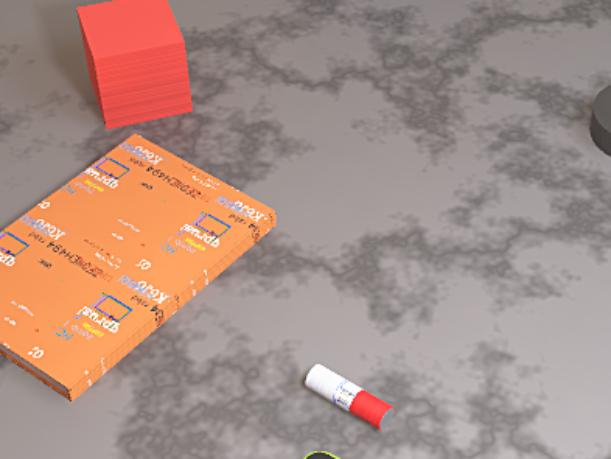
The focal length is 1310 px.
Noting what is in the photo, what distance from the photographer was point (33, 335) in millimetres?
743

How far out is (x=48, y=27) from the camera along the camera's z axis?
3.168 feet

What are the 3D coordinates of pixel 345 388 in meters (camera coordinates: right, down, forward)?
(0.022, 0.085, 0.706)

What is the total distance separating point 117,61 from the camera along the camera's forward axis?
2.786ft

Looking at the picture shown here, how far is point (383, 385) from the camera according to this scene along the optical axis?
724 millimetres

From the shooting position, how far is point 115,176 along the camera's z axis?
0.83 meters

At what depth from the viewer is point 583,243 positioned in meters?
0.80

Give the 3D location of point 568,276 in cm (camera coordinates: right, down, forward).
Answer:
(15.7, 2.8, 77.7)

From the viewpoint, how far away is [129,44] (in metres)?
0.85

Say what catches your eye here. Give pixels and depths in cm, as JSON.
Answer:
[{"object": "book", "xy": [100, 263], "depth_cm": 78.0}, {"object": "battery", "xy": [350, 397], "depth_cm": 70.2}, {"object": "cube", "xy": [136, 59], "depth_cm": 85.3}]

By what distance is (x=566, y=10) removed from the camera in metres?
0.97
